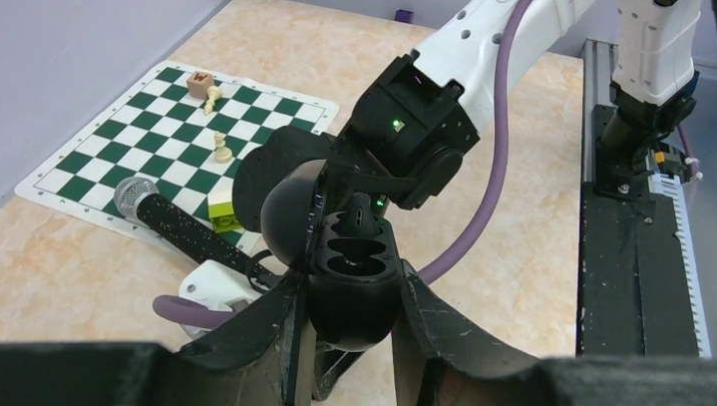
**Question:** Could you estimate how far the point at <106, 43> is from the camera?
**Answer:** Its depth is about 25.9 inches.

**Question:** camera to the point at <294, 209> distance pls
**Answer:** Maybe 4.5 inches.

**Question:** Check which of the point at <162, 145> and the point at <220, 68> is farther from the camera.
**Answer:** The point at <220, 68>, I'd say.

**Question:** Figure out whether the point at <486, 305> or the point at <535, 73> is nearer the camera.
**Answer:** That's the point at <486, 305>.

